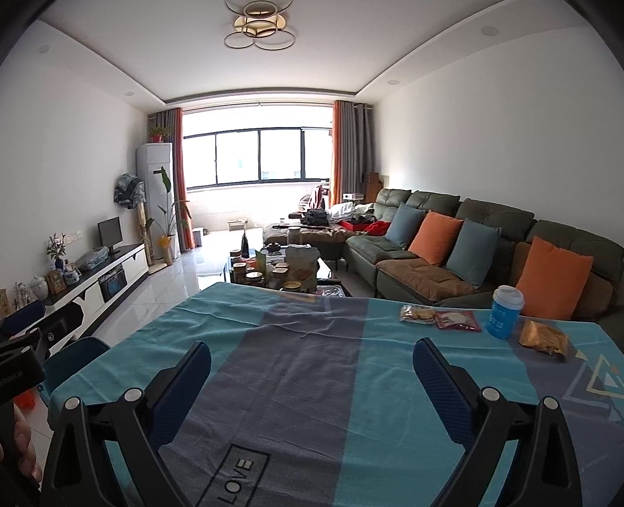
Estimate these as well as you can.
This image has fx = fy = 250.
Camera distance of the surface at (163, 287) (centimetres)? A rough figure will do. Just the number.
227
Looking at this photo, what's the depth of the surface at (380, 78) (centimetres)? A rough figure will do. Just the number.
247
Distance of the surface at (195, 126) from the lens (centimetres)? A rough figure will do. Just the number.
391
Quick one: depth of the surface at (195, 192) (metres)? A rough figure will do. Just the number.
4.58
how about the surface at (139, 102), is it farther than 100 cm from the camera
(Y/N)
Y
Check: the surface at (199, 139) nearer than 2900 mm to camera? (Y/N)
N
